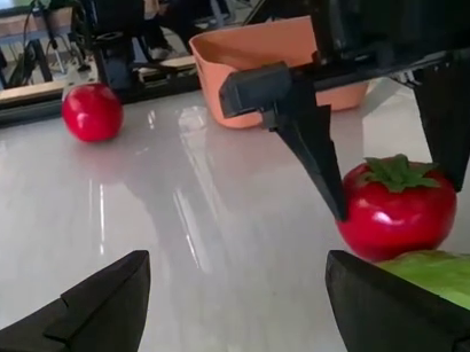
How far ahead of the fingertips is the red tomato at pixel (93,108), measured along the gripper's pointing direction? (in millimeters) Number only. 322
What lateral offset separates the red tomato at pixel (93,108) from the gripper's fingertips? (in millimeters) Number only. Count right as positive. -138
